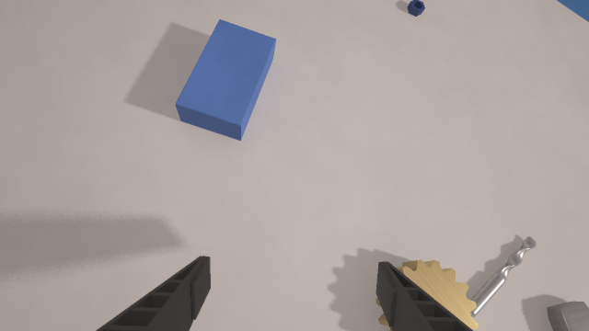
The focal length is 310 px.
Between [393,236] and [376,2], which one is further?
[376,2]

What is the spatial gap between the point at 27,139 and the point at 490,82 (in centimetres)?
35.1

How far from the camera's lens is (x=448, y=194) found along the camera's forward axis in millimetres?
225

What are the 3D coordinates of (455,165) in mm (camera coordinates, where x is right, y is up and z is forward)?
(121, 0, 235)

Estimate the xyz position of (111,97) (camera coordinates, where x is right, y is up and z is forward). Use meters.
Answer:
(-0.122, 0.046, 0.208)

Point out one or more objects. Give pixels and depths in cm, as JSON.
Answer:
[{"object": "nut", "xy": [416, 7], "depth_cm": 28.1}, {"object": "block", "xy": [226, 80], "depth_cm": 20.2}]

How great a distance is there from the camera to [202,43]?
0.774 ft

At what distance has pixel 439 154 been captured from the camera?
0.236 m

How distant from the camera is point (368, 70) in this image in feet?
0.834

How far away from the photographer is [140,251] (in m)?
0.177

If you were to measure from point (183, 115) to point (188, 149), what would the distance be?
0.022m

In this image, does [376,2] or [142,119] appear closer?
[142,119]

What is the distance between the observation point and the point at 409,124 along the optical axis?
0.792ft

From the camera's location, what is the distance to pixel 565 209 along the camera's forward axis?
0.779ft

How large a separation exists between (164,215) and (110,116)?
0.077 metres

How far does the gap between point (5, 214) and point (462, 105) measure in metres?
0.321

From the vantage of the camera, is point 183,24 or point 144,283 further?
point 183,24

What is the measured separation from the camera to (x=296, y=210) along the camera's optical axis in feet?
0.661
